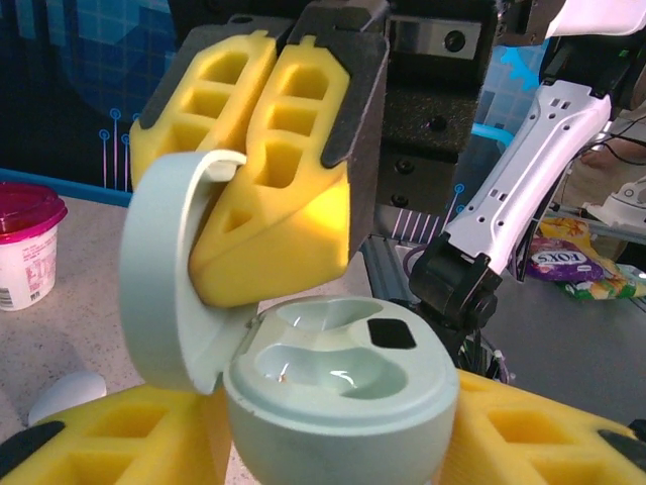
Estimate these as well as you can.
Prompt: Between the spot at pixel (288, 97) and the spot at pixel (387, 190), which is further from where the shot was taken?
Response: The spot at pixel (387, 190) is deeper.

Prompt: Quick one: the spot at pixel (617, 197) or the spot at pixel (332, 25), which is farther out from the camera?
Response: The spot at pixel (617, 197) is more distant.

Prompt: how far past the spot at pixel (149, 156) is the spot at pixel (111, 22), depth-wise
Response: Close to 49.5 centimetres.

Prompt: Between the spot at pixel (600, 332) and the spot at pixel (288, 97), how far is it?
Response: I get 73.8 centimetres.

